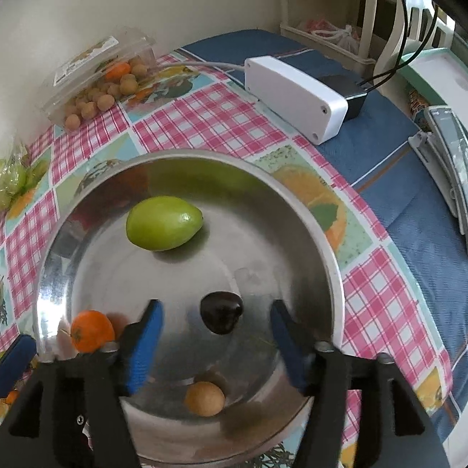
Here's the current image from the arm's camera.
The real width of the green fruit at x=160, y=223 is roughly 3.7 centimetres.
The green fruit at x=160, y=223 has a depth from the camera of 14.1 centimetres.
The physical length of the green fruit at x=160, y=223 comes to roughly 5.4 centimetres.
